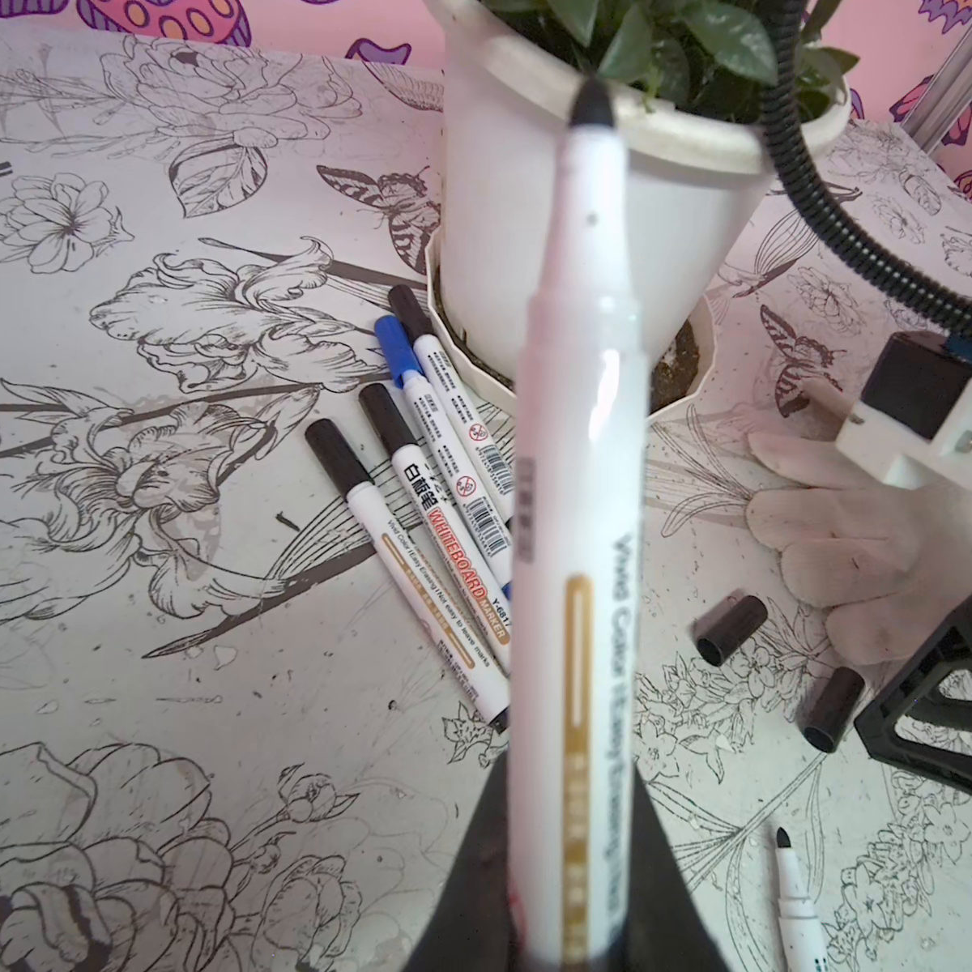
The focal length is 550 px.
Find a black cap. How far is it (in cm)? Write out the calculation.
Location: (829, 720)
Opposite edges: (815, 747), (851, 668)
Size in the image = √((851 - 815)² + (747 - 668)²) = 87 px
Actual size ≈ 3.7 cm
Depth = focal length × actual size / size in the image = 550 × 3.7 / 87 = 23.4 cm
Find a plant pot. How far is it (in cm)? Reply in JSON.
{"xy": [699, 184], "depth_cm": 17.8}
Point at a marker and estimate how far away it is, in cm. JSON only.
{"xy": [445, 622], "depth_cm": 20.0}
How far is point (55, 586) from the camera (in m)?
0.185
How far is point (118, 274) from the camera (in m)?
0.251
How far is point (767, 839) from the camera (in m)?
0.205
